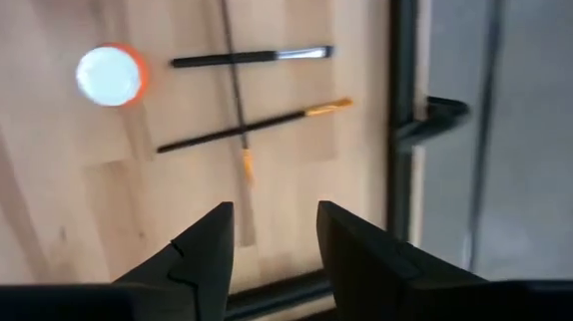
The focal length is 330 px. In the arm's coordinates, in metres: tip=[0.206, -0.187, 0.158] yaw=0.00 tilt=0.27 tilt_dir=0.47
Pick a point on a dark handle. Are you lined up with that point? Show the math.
Dark handle: pixel (261, 56)
Where the gripper would land: (215, 137)
Gap right in the image ~ 0.037 m
Gap up in the image ~ 0.066 m
Image right, in the arm's axes = (cos(yaw), sin(yaw)) = (cos(0.00), sin(0.00)) = (1.000, 0.000)
Image up, in the arm's axes = (-sin(yaw), cos(yaw)) = (0.000, 1.000)
Move = gap right * image right + gap up * image up = 0.037 * (1.000, 0.000) + 0.066 * (0.000, 1.000) = (0.037, 0.066) m
New position = tip + move = (0.206, -0.187) + (0.037, 0.066) = (0.243, -0.121) m
Length of the move = sqrt(0.037**2 + 0.066**2) = 0.076 m
Lined up (within 0.02 m)? 0.076 >= 0.02, so no
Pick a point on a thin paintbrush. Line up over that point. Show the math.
Thin paintbrush: pixel (323, 109)
Where the gripper would land: (215, 137)
Gap right in the image ~ 0.096 m
Gap up in the image ~ 0.023 m
Image right, in the arm's axes = (cos(yaw), sin(yaw)) = (cos(0.00), sin(0.00)) = (1.000, 0.000)
Image up, in the arm's axes = (-sin(yaw), cos(yaw)) = (0.000, 1.000)
Move = gap right * image right + gap up * image up = 0.096 * (1.000, 0.000) + 0.023 * (0.000, 1.000) = (0.096, 0.023) m
New position = tip + move = (0.206, -0.187) + (0.096, 0.023) = (0.302, -0.164) m
Length of the move = sqrt(0.096**2 + 0.023**2) = 0.099 m
Lined up before the move (within 0.02 m)? 0.099 >= 0.02, so no
